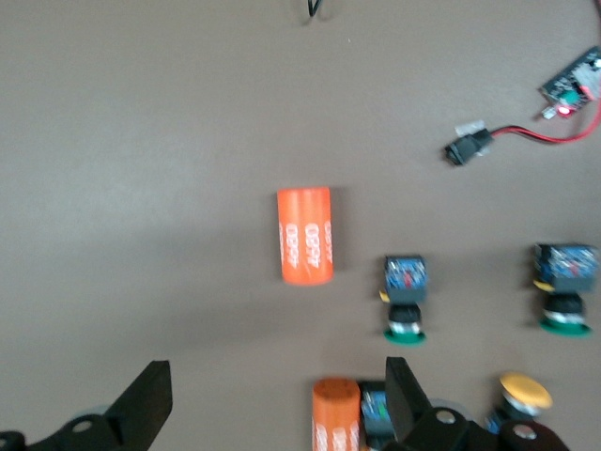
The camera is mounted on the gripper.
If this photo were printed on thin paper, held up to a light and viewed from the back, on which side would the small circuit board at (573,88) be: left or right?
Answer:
left
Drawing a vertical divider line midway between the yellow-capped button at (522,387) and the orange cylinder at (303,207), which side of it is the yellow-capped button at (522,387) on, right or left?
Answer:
right
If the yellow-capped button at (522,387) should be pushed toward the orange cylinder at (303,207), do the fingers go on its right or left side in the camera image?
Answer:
right
